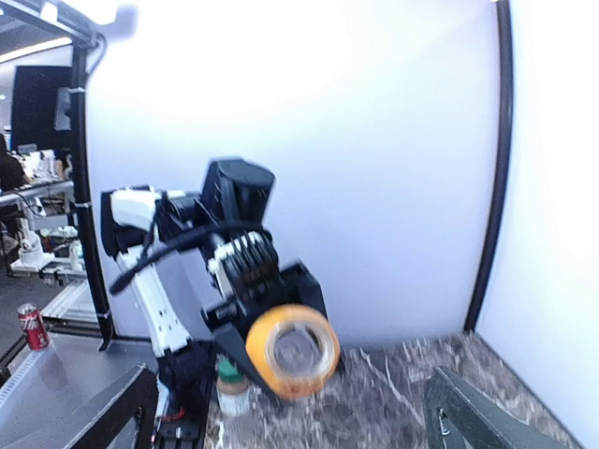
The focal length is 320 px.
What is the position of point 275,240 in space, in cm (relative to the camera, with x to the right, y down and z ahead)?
(-3.3, 3.4, 70.2)

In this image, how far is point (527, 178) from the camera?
0.624 meters

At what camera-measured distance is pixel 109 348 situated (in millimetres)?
676

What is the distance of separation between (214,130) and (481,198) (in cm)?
67.2

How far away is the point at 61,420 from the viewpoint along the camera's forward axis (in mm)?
431

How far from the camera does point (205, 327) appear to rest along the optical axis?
29.69 inches

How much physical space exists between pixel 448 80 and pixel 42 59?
98.0 cm

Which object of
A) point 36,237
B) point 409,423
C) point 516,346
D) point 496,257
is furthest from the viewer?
point 36,237

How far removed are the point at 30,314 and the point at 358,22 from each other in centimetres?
102.4

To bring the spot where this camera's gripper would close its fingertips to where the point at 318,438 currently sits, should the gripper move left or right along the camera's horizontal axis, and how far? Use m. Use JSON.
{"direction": "right", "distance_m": 0.050}

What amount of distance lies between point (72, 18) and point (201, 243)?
487 mm

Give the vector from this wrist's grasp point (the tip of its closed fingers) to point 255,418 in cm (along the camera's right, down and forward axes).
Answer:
(-6.5, 31.2, 43.3)

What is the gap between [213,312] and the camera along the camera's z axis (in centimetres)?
25.5

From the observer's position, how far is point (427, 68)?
24.76 inches

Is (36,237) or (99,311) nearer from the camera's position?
(99,311)

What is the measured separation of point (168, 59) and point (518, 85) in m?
0.824

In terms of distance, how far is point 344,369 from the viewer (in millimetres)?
673

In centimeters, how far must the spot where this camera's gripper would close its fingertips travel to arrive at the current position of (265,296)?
15.9

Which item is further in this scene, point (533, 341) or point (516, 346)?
point (516, 346)

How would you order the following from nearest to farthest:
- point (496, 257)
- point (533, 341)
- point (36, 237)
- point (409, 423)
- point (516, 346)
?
point (409, 423)
point (533, 341)
point (516, 346)
point (496, 257)
point (36, 237)

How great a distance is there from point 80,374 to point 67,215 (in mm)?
403

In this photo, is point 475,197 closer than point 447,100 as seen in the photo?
No

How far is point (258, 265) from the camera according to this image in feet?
0.672

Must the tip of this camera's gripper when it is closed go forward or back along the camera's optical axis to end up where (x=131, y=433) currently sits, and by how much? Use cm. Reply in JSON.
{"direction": "back", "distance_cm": 1.7}

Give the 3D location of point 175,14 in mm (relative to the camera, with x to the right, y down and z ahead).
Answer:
(-240, -440, 540)

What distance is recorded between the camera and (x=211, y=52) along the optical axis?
1.889 ft

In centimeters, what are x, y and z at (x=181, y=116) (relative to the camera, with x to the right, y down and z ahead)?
(-22.4, -22.3, 60.6)
